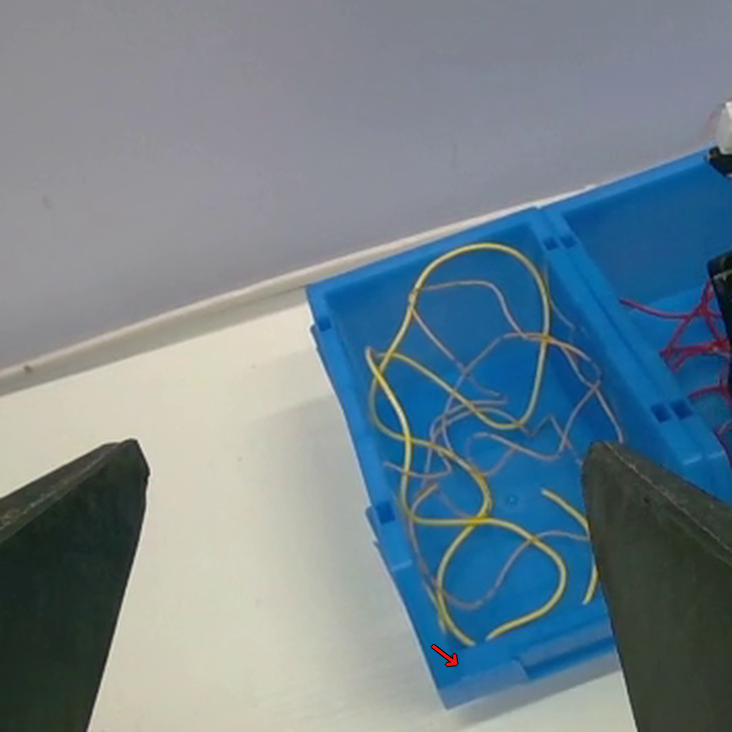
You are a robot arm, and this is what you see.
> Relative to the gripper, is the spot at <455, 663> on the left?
no
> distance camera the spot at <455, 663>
~37.8 cm
